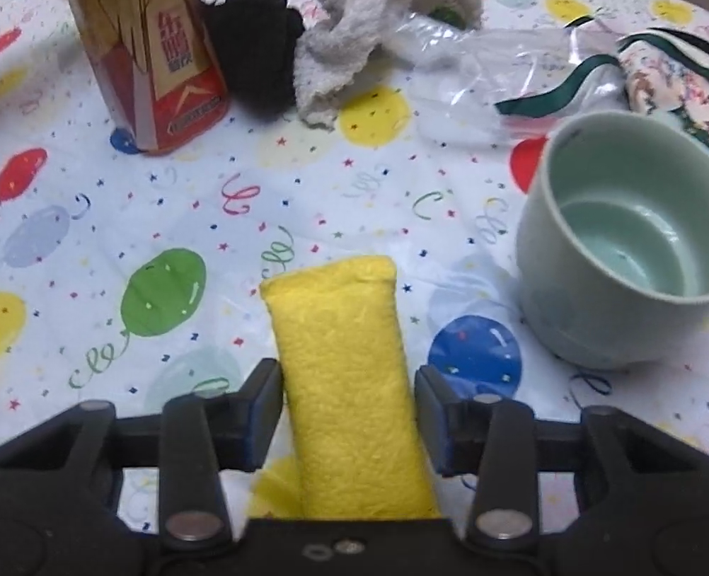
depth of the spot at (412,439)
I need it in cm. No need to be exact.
roughly 13 centimetres
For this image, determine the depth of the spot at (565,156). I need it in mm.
roughly 188 millimetres
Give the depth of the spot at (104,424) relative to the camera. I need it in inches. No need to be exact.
roughly 3 inches
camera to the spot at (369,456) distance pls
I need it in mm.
roughly 128 millimetres
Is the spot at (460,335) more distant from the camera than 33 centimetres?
no
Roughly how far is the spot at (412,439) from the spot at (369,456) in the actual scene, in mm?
roughly 12 millimetres
